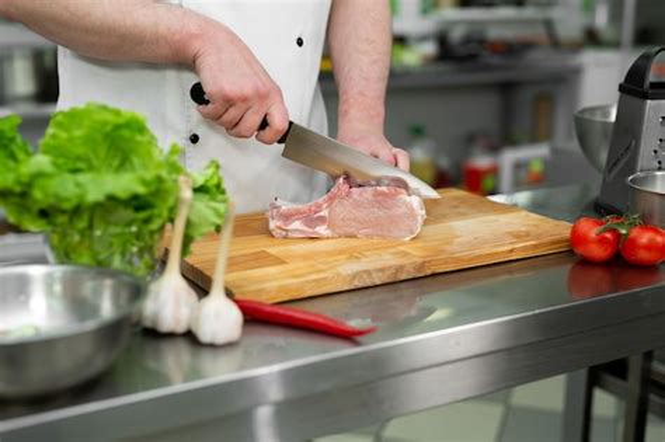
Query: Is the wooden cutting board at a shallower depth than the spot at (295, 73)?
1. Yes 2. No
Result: 1
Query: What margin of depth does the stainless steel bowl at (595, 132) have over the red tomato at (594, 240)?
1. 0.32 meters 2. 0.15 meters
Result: 1
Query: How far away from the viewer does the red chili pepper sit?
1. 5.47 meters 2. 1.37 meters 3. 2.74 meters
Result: 2
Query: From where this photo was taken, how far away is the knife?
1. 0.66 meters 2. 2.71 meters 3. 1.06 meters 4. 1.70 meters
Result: 4
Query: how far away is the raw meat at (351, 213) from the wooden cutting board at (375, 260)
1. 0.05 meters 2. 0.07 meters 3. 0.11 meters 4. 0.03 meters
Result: 3
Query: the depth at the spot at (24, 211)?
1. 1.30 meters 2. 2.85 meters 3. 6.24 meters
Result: 1
